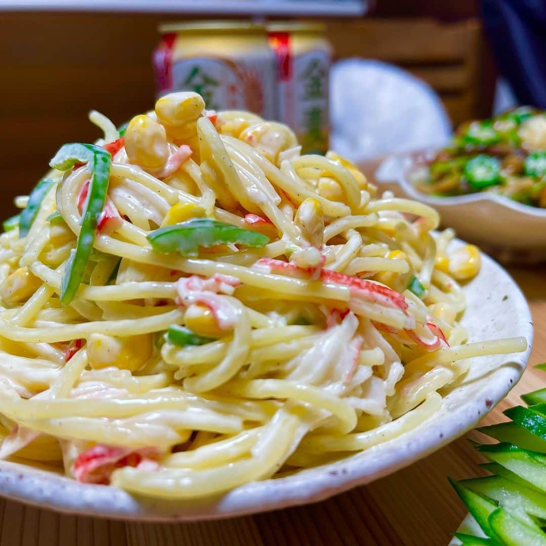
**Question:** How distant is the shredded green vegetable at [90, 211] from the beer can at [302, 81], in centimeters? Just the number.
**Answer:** 25

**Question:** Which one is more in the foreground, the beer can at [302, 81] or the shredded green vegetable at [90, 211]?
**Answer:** shredded green vegetable

